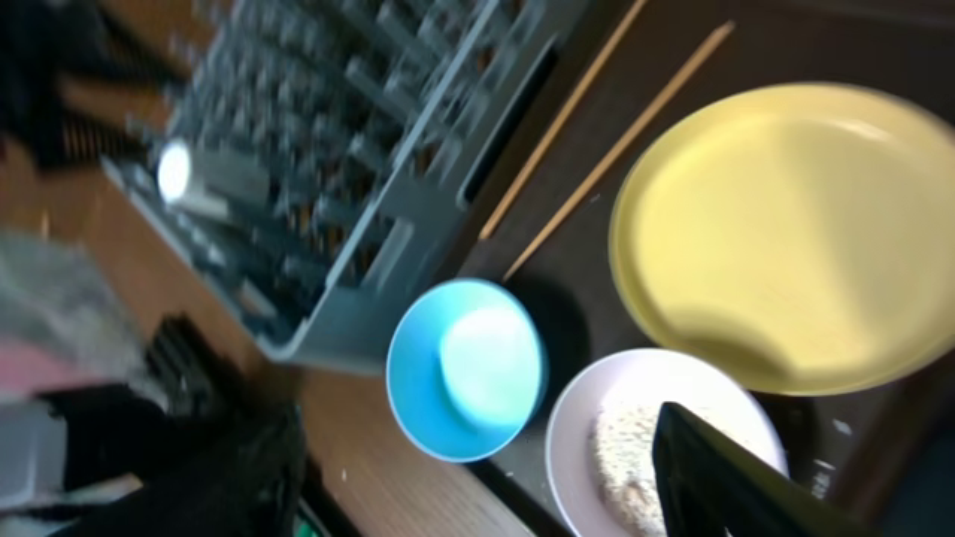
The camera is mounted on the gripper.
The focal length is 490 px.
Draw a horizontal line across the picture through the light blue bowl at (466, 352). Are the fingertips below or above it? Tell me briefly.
In the picture, the fingertips are below the light blue bowl at (466, 352).
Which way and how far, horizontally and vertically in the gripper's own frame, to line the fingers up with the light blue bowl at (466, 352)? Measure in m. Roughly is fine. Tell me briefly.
Go 0.01 m to the left and 0.15 m down.
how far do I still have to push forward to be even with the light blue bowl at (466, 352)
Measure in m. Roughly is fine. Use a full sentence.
Measured along the approach axis, the fingertips are short of the light blue bowl at (466, 352) by 0.24 m.
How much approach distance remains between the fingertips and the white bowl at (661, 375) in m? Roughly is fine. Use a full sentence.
Along the gripper's pointing direction, the white bowl at (661, 375) lies ahead of the fingertips by 0.16 m.
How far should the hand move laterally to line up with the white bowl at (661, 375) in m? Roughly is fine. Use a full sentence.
Lining my fingers up with the white bowl at (661, 375) takes a sideways move of 0.11 m to the right.
